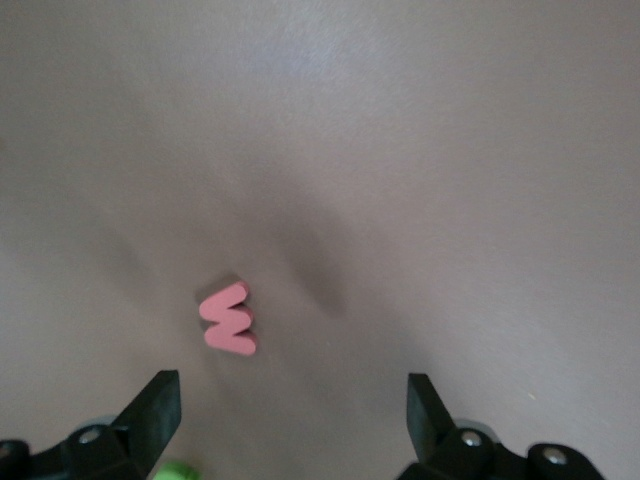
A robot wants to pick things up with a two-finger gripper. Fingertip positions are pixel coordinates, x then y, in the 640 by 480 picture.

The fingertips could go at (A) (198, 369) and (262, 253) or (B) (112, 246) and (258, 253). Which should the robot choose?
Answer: A

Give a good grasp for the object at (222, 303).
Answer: [[183, 323], [274, 312]]

